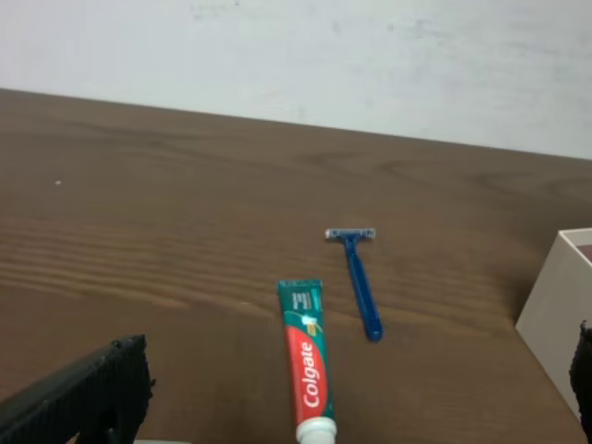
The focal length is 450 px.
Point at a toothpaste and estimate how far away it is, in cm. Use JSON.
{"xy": [299, 292], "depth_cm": 32.6}
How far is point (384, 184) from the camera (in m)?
0.50
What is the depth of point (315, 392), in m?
0.25
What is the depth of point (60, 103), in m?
0.58
